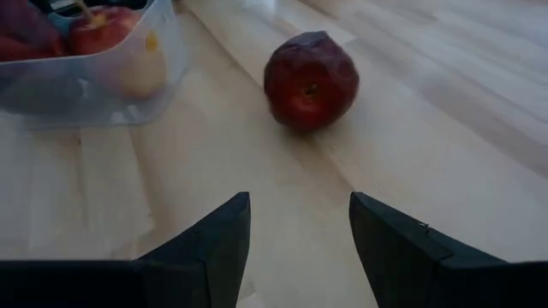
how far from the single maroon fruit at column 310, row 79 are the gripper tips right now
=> 4.5 in, roughly.
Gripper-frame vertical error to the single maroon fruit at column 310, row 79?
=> It's 1.5 in up.
